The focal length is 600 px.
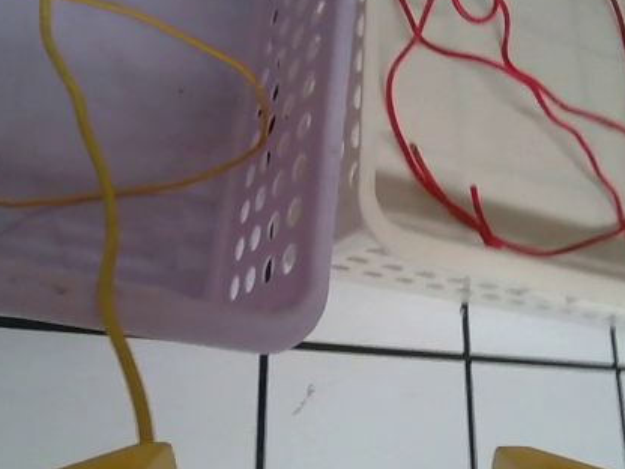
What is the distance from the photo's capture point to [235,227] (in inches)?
8.95

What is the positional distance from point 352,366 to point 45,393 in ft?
0.382

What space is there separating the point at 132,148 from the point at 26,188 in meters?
0.041

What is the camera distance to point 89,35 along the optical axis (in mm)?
238

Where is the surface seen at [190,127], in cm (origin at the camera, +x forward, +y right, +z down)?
(24.4, -5.0, -4.3)

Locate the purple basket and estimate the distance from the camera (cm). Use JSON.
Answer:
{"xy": [283, 208], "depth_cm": 18.7}

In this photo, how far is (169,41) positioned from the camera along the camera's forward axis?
251mm

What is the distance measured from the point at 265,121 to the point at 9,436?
140 mm

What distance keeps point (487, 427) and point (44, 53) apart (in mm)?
242

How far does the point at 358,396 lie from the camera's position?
244 mm

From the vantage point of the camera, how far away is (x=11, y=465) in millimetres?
187

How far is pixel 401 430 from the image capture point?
0.247 m

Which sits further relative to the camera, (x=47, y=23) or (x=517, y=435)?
(x=517, y=435)

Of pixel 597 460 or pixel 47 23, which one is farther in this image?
pixel 597 460

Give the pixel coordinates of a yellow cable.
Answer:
(110,254)

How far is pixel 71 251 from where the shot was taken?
0.695ft

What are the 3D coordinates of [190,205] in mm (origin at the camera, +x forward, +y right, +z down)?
(234, -48, -11)

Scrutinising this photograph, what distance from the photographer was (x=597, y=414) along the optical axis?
295mm

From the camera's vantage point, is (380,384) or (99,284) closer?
(99,284)
